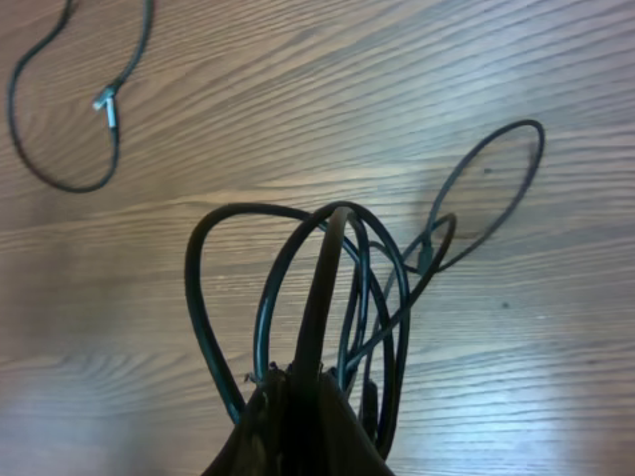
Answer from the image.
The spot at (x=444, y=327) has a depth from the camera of 37.0 centimeters.
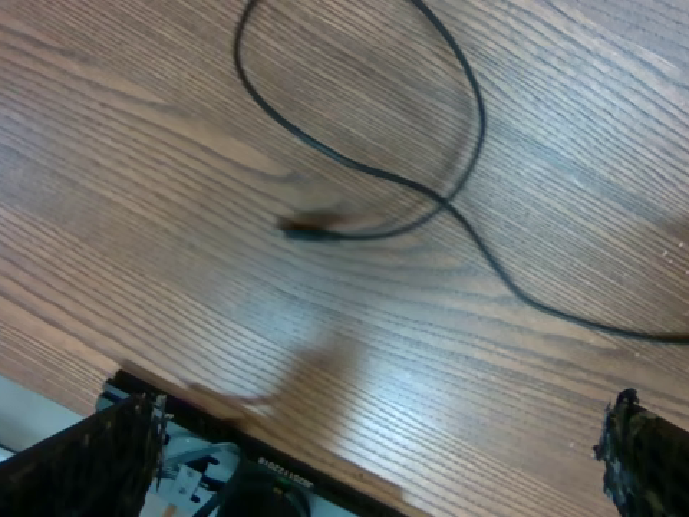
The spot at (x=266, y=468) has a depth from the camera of 34.7 centimeters.
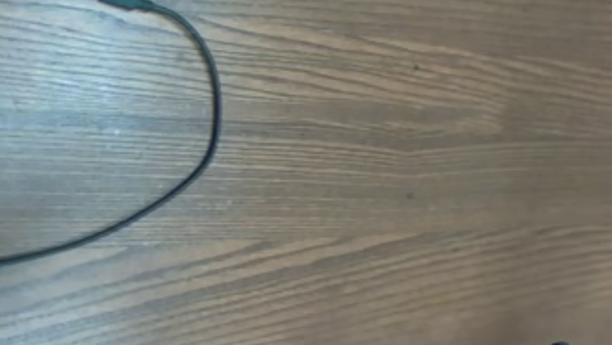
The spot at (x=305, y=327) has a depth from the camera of 48.7 centimeters.
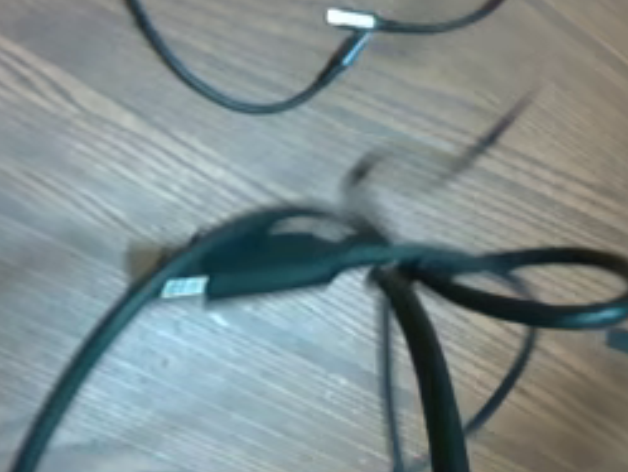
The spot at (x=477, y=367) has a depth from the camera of 51.4 centimeters.
